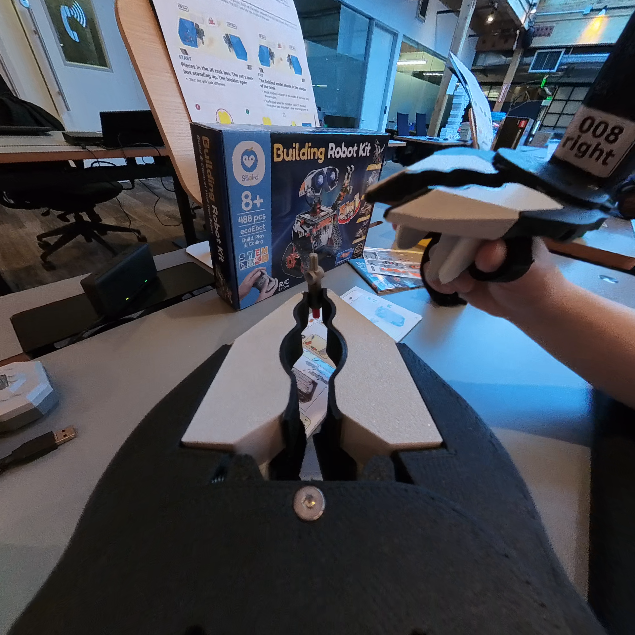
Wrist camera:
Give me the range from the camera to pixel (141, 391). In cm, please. Estimated at 27.7 centimeters.
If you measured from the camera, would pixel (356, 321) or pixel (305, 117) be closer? Pixel (356, 321) is nearer the lens.
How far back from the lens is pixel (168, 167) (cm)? I'd say 141.2 centimeters.
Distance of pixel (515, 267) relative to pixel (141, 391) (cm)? My estimate is 34.0 centimeters.
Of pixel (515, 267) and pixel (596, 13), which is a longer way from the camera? Farther: pixel (596, 13)
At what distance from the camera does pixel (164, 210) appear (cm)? It's roughly 285.6 centimeters from the lens.
